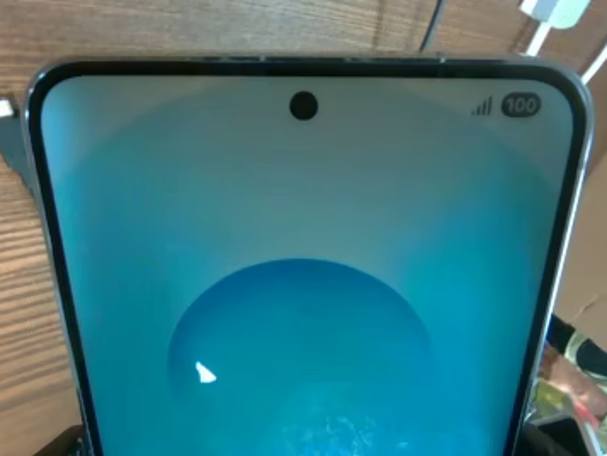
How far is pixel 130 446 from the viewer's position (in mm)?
88

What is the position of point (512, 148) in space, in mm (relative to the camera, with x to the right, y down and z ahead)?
(27, -10, 71)

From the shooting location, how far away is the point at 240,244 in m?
0.076

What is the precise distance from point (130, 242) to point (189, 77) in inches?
0.94

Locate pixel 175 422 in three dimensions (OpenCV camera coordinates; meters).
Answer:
(-0.020, 0.031, 0.086)

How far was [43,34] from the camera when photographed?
199mm

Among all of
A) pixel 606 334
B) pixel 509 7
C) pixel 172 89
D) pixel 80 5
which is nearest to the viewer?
pixel 172 89

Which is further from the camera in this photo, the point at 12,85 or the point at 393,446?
the point at 12,85

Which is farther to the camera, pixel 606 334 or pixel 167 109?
pixel 606 334

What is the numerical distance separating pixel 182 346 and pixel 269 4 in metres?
0.209

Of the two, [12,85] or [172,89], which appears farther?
[12,85]

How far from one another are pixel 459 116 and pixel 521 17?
378 millimetres

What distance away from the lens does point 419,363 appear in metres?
0.082

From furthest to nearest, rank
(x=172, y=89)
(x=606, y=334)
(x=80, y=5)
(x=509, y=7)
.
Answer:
(x=606, y=334)
(x=509, y=7)
(x=80, y=5)
(x=172, y=89)

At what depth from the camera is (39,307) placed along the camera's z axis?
0.909 ft

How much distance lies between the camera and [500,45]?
404mm

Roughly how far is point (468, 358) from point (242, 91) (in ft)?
0.165

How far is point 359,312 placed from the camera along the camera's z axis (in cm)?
8.0

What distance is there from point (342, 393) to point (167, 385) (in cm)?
2.7

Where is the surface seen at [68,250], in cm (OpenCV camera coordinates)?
(-3.3, 0.3, 7.7)

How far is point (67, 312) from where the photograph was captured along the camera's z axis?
80mm

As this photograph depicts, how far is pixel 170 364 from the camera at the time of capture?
0.083m
